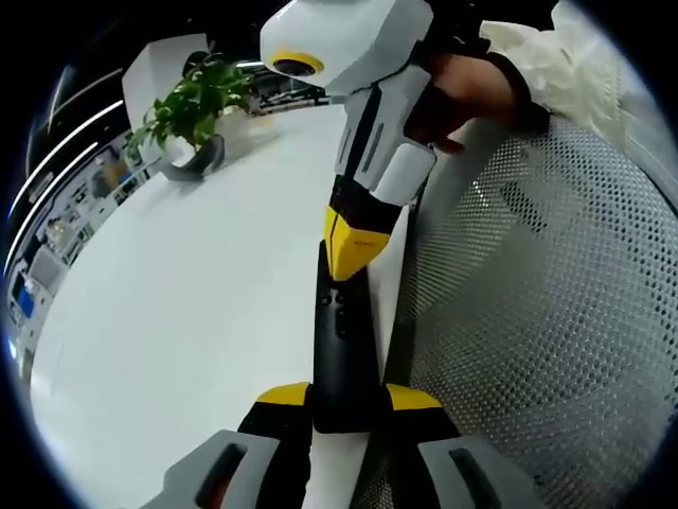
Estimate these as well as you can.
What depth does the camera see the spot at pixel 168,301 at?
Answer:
17.4 centimetres
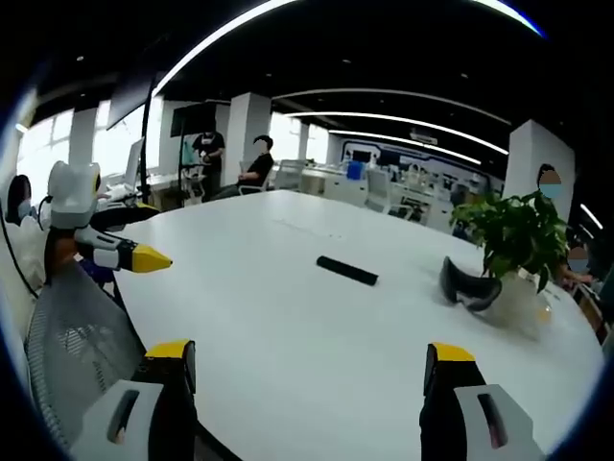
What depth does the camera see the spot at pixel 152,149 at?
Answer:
269.9 centimetres
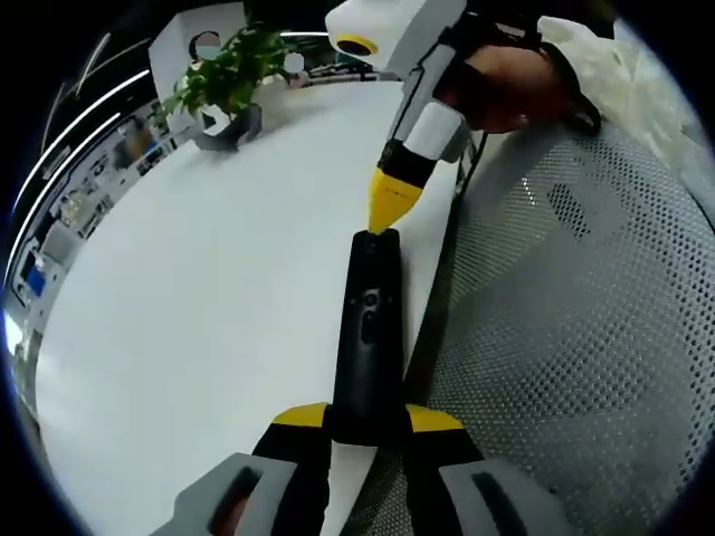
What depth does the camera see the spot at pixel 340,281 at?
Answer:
17.0 centimetres
